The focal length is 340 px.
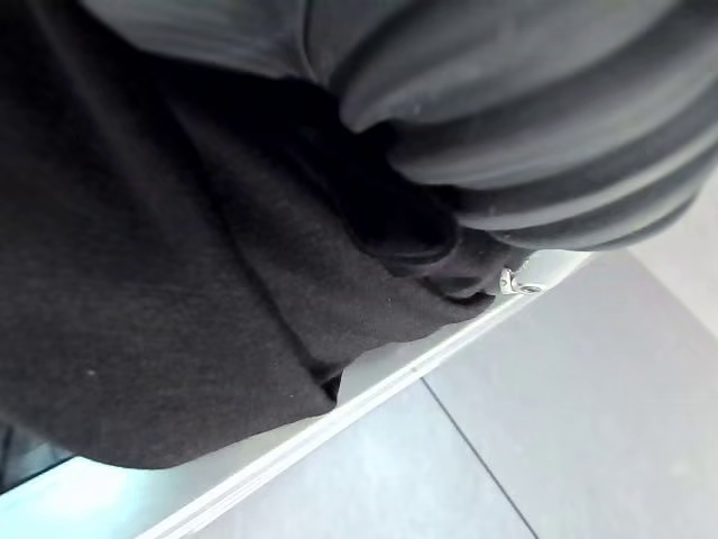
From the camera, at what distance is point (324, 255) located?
0.224 feet

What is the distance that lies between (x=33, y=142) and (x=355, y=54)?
0.04m

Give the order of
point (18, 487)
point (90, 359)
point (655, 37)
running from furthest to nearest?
point (18, 487) > point (90, 359) > point (655, 37)

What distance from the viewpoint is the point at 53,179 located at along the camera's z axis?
0.05m

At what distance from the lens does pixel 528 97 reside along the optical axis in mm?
41

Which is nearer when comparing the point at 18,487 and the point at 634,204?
the point at 634,204

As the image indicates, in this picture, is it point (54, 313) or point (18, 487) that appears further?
point (18, 487)

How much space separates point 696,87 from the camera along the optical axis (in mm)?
39

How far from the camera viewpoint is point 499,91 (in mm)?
42

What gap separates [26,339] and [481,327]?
0.541 feet

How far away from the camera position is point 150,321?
5.8cm

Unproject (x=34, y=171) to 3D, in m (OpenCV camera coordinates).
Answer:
(-0.044, -0.014, 0.045)

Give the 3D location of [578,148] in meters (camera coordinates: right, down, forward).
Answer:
(0.027, -0.017, 0.044)

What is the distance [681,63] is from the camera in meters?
0.04

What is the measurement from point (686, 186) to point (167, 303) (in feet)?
0.27

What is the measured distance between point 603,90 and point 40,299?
0.08 m

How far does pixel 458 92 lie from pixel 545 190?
0.02 m

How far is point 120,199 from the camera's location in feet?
0.17

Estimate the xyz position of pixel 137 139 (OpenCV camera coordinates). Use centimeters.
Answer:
(-3.3, -2.0, 4.9)

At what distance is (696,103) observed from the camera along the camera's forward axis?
0.134 feet

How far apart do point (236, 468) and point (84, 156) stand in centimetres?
9.9

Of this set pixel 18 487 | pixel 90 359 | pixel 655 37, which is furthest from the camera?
pixel 18 487
